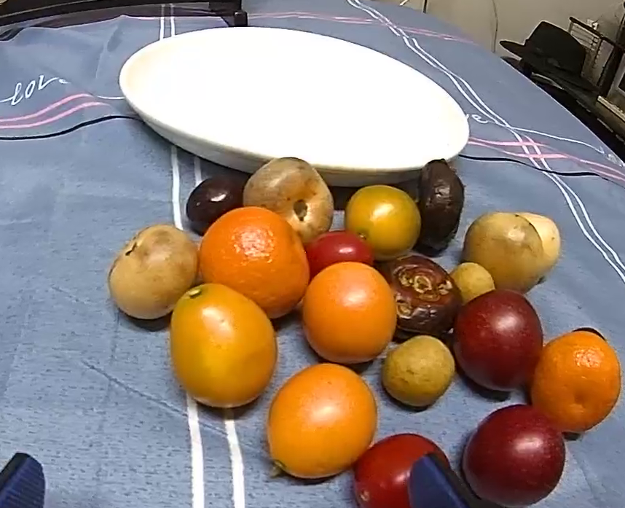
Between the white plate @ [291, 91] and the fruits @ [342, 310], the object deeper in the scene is the white plate.
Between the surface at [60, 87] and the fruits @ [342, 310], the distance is 28.7 centimeters.
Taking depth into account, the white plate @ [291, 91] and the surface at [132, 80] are 13.2 centimeters apart.
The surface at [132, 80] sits 28.1 centimeters from the camera.
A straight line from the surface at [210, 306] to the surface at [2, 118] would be 27.9 centimeters long.
